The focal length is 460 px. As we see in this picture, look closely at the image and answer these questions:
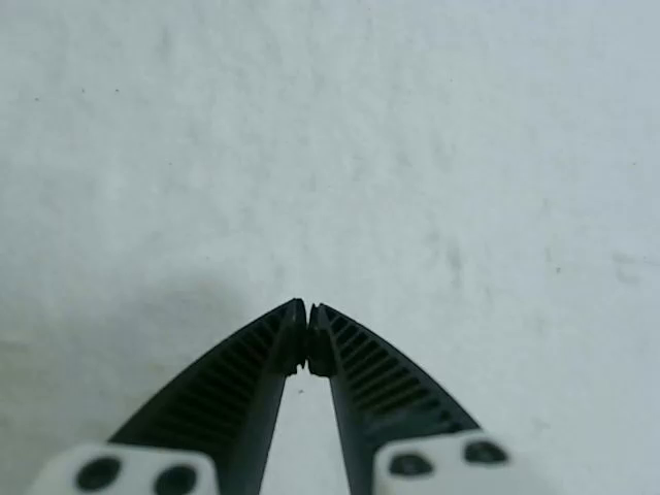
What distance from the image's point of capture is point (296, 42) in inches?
8.03

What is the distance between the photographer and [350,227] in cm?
18.8

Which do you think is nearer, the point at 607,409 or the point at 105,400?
the point at 105,400

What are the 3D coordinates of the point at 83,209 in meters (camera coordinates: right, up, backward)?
(-0.092, 0.013, -0.165)

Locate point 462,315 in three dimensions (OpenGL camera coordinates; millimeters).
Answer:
(49, -28, -194)

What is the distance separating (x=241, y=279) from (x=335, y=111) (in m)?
0.083

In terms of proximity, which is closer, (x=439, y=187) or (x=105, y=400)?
(x=105, y=400)

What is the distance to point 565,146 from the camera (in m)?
0.235

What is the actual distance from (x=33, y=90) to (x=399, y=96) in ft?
0.477

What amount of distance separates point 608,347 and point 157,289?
195 mm

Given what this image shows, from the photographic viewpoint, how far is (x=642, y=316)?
0.222 meters

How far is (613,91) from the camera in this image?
0.837 ft

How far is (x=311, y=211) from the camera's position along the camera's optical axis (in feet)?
0.610

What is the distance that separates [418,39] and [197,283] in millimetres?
153

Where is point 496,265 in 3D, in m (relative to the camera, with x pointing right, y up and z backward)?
(0.067, -0.008, -0.204)

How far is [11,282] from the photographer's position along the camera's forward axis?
15.1cm

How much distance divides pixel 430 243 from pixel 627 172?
12.5 centimetres

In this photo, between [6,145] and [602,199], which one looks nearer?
[6,145]

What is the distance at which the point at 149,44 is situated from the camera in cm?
18.4

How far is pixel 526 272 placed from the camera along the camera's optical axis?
0.208 m

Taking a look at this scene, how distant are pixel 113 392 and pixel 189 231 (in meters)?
0.060
